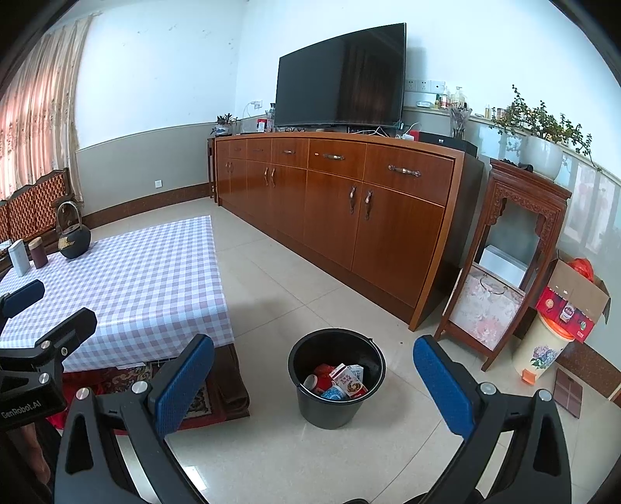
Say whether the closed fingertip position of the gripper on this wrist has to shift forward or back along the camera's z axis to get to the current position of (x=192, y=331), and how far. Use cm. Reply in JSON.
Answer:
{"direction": "forward", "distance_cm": 25.2}

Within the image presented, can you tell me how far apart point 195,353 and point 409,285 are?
0.961 metres

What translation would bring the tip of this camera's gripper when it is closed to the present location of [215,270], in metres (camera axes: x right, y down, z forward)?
(-0.212, -0.030, 0.356)

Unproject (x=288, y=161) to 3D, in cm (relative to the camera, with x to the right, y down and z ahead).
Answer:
(-14.5, -62.3, 129.9)

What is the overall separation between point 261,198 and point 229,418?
145.4cm

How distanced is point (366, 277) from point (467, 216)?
1.827 feet

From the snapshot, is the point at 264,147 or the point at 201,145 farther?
the point at 201,145

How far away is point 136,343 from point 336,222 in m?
1.000

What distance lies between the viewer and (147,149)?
1977 millimetres

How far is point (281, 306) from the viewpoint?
108.2 cm

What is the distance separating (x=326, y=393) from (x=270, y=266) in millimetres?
931

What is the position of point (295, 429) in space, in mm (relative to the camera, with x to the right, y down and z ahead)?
(-53, 481, 586)

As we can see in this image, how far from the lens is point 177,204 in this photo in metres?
2.497

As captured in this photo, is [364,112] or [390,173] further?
[364,112]

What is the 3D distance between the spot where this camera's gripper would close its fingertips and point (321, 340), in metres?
0.543

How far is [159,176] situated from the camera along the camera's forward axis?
223.5 centimetres

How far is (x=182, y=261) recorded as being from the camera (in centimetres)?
50.9

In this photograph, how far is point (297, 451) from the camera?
52.6 centimetres

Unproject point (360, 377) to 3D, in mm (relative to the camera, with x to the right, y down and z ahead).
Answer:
(134, 313, 617)

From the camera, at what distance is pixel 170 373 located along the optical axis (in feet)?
0.234

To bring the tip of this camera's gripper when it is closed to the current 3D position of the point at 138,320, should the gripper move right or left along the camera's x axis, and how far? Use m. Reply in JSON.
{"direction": "left", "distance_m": 0.311}

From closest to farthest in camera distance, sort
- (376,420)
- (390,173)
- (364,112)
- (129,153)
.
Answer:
(376,420) → (390,173) → (364,112) → (129,153)

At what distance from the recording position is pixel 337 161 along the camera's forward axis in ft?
3.367

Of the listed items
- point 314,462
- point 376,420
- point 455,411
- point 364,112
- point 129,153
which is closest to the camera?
point 455,411

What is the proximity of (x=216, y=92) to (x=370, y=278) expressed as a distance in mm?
2828

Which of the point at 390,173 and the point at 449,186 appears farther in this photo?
the point at 390,173

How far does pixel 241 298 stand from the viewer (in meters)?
1.110
